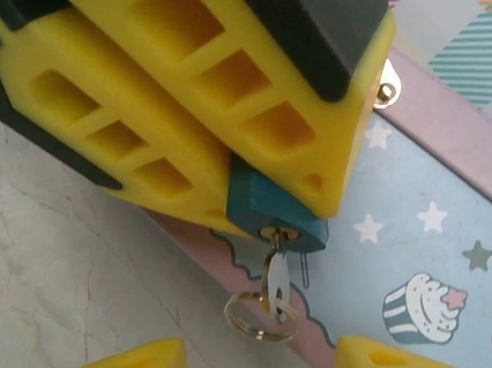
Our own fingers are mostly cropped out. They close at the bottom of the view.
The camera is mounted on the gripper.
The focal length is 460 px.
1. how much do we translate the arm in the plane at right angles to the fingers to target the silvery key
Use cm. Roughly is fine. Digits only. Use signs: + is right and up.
[+0, +1]
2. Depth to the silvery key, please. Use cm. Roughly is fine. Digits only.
10
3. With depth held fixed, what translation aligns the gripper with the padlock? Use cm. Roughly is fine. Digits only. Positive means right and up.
[+0, +3]
